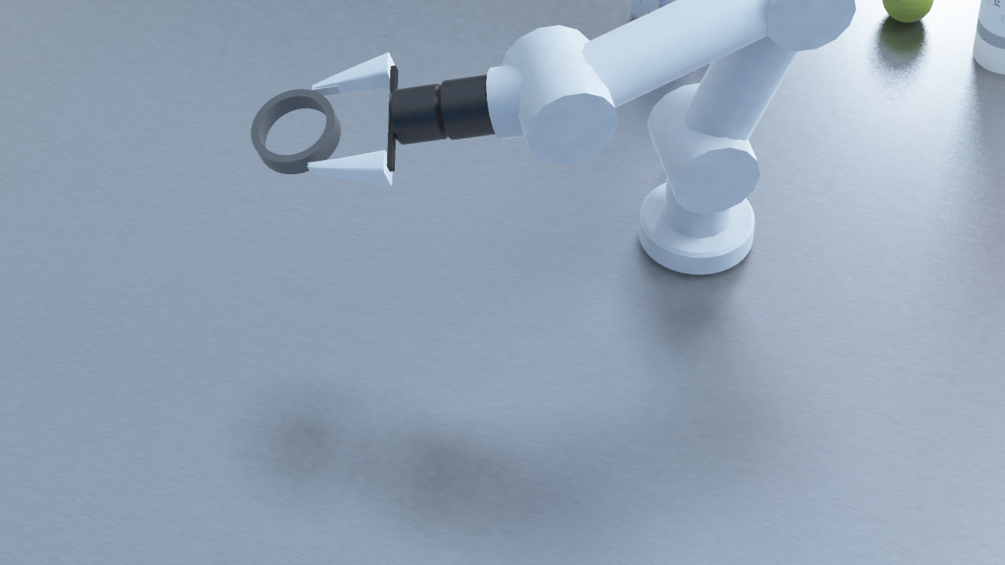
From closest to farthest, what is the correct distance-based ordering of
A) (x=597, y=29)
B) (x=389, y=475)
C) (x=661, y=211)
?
(x=389, y=475)
(x=661, y=211)
(x=597, y=29)

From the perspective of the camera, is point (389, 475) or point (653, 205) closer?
point (389, 475)

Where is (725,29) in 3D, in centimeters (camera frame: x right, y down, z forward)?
(23.7, -26.9, 365.3)

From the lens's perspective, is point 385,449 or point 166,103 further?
point 166,103

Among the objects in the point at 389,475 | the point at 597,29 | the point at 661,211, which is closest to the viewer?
the point at 389,475

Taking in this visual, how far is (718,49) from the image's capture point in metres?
3.660

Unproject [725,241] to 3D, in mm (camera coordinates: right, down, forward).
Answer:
(254, -47, 3908)

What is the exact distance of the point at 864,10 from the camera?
4.246 meters

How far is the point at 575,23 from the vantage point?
166.01 inches

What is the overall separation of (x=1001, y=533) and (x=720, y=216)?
50.4cm

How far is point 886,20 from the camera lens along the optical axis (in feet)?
13.893

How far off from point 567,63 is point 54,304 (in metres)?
0.679

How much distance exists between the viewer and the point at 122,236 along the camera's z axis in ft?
12.931

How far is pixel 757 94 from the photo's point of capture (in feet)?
12.361

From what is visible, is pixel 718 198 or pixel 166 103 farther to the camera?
pixel 166 103

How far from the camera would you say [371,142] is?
13.322 feet

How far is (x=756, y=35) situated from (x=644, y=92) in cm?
14.0

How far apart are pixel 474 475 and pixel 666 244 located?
0.389 meters

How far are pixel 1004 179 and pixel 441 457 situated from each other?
79.5 cm

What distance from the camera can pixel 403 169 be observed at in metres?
4.030

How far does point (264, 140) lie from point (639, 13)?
0.678 meters

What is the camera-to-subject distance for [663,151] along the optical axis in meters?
3.843

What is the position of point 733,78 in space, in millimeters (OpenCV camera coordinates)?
(253, -223, 3759)
